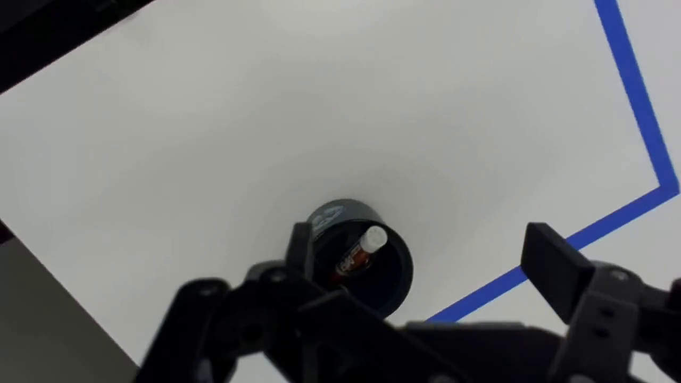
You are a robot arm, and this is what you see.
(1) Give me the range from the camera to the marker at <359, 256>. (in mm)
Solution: 350 millimeters or so.
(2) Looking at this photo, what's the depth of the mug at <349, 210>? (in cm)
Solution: I'd say 37.5 centimeters.
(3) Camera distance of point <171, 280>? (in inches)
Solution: I'd say 16.7 inches.
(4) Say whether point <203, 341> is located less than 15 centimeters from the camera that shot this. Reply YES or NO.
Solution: YES
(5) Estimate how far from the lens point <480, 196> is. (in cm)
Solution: Depth: 45.1 centimeters.
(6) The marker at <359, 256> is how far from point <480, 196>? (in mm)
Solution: Estimated: 184 millimeters.
